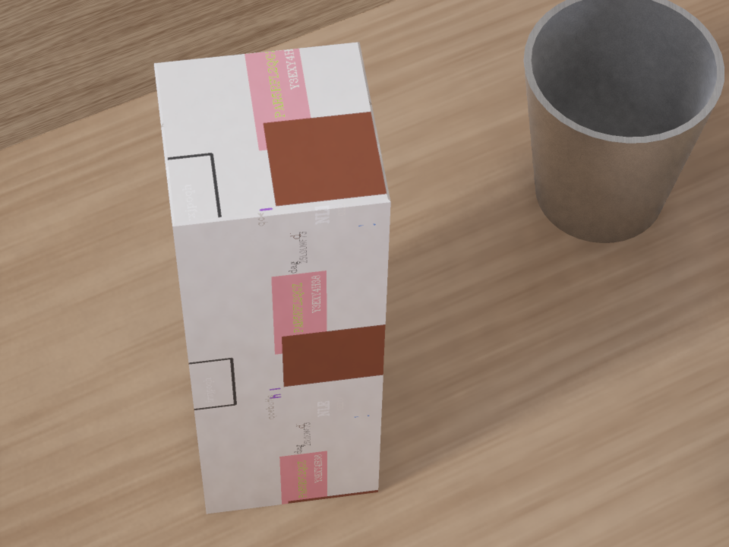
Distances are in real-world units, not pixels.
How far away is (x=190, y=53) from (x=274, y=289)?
4.668 ft

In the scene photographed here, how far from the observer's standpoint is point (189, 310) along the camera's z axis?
2.014ft

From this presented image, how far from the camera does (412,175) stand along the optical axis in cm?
82.4

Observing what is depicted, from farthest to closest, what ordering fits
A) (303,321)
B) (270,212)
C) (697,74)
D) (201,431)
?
(697,74)
(201,431)
(303,321)
(270,212)

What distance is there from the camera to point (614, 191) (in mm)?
765

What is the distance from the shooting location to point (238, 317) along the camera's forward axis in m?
0.622

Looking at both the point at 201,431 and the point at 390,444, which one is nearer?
the point at 201,431

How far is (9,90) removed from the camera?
1.975 meters

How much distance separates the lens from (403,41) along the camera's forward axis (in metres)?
0.867

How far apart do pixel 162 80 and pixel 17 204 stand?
225 mm

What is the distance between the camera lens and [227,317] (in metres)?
0.621

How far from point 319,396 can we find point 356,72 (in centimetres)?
12.4

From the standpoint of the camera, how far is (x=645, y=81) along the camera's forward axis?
0.801 m

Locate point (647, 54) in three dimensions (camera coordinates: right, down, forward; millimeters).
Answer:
(117, -91, 791)

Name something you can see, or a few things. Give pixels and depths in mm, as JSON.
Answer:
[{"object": "cup", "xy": [616, 93], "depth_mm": 812}]

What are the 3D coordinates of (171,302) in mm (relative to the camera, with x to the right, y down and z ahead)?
(-79, 12, 786)

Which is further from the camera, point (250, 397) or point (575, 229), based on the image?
point (575, 229)

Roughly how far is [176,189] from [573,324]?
251 mm
